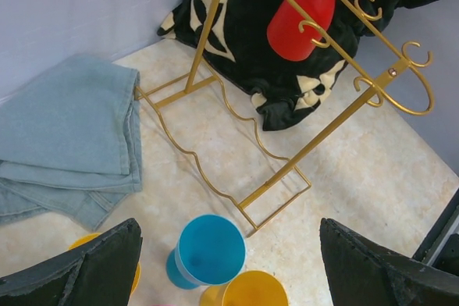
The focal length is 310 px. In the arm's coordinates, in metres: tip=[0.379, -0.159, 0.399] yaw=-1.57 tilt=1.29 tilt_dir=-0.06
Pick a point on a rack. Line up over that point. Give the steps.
Rack: at (406, 62)
Going straight down, the gripper lands at: (188, 282)
Offset right in the picture ≈ 0.194 m
Offset up in the picture ≈ 0.201 m
Picture right, in the arm's axes = (cos(yaw), sin(yaw)) = (cos(-1.57), sin(-1.57)) = (0.001, -1.000)
Picture up, in the arm's axes = (-sin(yaw), cos(yaw)) = (1.000, 0.001)
Move = offset right * picture right + offset up * picture up = 0.194 * (0.001, -1.000) + 0.201 * (1.000, 0.001) = (0.201, -0.194) m
New position = tip + move = (0.379, -0.159) + (0.201, -0.194) = (0.580, -0.353) m
Length of the move = sqrt(0.201^2 + (-0.194)^2) = 0.279 m
Lined up already (within 0.02 m)? 0.279 >= 0.02, so no
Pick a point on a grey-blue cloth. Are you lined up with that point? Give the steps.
Grey-blue cloth: at (58, 150)
Going straight down, the gripper lands at: (188, 282)
Offset right in the picture ≈ -0.209 m
Offset up in the picture ≈ 0.204 m
Picture right, in the arm's axes = (cos(yaw), sin(yaw)) = (cos(-1.57), sin(-1.57)) = (0.001, -1.000)
Picture up, in the arm's axes = (-sin(yaw), cos(yaw)) = (1.000, 0.001)
Move = offset right * picture right + offset up * picture up = -0.209 * (0.001, -1.000) + 0.204 * (1.000, 0.001) = (0.204, 0.209) m
New position = tip + move = (0.379, -0.159) + (0.204, 0.209) = (0.583, 0.050) m
Length of the move = sqrt(0.204^2 + 0.209^2) = 0.292 m
Lined up (within 0.02 m)? 0.292 >= 0.02, so no
